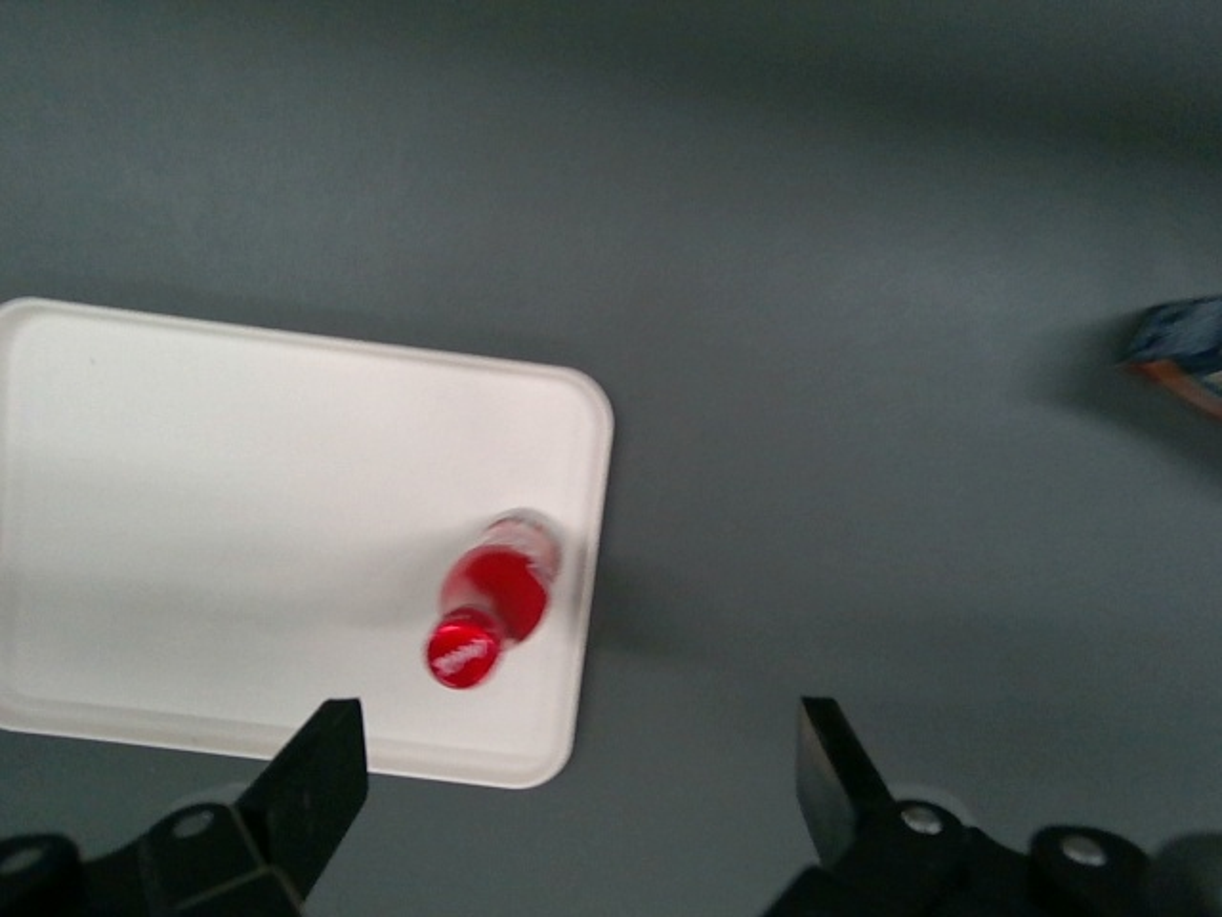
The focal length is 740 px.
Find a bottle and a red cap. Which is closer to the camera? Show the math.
Bottle: pixel (493, 597), depth ≈ 31.3 cm
Red cap: pixel (464, 644), depth ≈ 27.4 cm
Comparison: 27.4 < 31.3
Closer: red cap
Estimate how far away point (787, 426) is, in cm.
45.4
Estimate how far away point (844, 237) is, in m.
0.443
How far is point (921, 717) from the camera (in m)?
0.477
